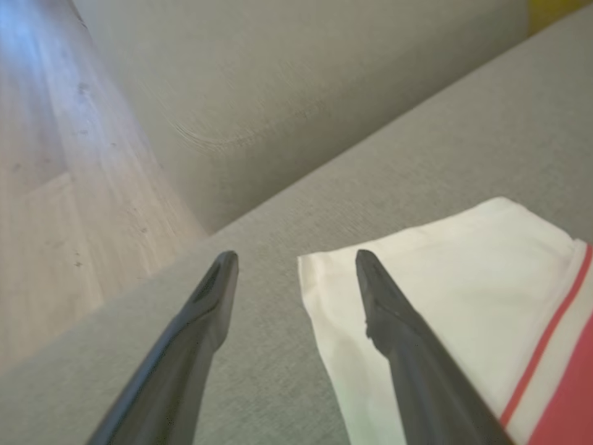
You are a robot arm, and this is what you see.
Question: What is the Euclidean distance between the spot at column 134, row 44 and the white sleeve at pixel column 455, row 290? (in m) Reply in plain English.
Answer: They're about 0.518 metres apart.

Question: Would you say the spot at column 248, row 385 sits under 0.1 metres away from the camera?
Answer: No.

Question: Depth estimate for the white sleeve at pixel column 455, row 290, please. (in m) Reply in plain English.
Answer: Estimated at 0.161 metres.

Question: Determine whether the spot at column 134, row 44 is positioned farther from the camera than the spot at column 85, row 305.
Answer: No.

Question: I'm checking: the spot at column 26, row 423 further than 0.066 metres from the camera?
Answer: Yes.

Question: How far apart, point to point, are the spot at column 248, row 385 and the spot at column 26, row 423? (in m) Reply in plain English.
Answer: They're about 0.138 metres apart.

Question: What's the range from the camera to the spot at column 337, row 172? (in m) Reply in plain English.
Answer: Looks like 0.238 metres.

